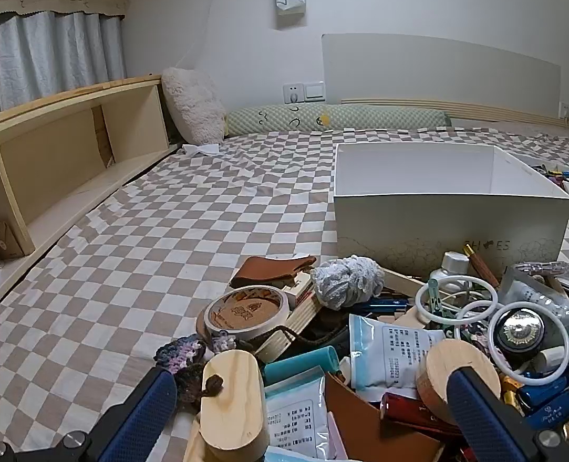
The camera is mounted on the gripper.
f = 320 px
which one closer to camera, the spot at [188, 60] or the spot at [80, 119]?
the spot at [80, 119]
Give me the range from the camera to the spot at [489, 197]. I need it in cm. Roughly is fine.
30 centimeters
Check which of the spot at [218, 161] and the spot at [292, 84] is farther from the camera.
the spot at [292, 84]
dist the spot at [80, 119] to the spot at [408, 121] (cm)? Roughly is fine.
119 centimeters
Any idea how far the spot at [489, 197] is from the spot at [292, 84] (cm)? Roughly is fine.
114 centimeters
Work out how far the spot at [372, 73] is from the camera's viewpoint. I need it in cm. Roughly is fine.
120 centimeters
